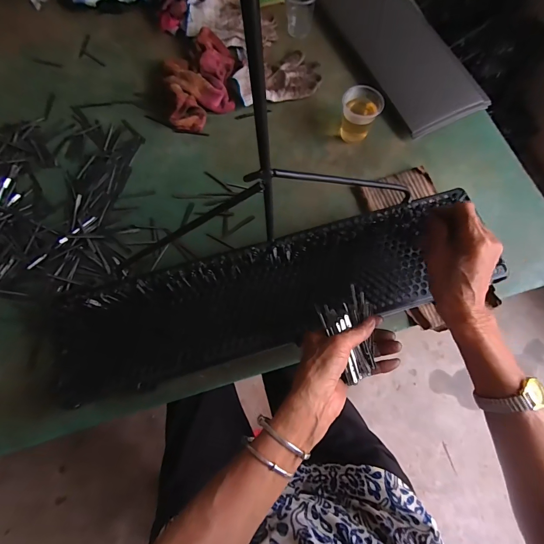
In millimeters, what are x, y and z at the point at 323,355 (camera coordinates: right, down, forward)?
(53, 87, 331)

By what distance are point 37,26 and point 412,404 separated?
136.5cm

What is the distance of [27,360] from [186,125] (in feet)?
1.531

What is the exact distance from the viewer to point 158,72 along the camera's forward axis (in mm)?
587

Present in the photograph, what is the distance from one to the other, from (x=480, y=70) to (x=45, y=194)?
1.299m

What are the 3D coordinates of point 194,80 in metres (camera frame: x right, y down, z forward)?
(-0.144, -0.357, 0.593)

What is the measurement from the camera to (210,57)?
60.6 centimetres

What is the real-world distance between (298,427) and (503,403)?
0.213 m

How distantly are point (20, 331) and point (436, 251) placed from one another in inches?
23.44

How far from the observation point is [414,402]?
101.1cm

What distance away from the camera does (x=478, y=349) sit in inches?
13.27

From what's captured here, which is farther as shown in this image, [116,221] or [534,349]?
[534,349]

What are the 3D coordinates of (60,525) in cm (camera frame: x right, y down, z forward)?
(-60.2, 72.0, 90.5)

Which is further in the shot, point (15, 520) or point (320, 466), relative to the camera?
point (15, 520)

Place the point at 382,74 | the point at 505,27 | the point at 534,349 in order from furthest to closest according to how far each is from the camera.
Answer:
the point at 534,349 → the point at 505,27 → the point at 382,74

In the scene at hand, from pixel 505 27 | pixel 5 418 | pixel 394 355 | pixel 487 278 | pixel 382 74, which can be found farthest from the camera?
pixel 505 27

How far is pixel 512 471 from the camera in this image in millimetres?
324

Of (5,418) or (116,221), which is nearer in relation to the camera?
(5,418)

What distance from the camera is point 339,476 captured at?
1.455ft

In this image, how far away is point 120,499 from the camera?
3.029ft

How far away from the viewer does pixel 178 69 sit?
593 millimetres

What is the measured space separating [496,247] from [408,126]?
354 millimetres

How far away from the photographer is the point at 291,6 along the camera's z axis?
0.639 meters
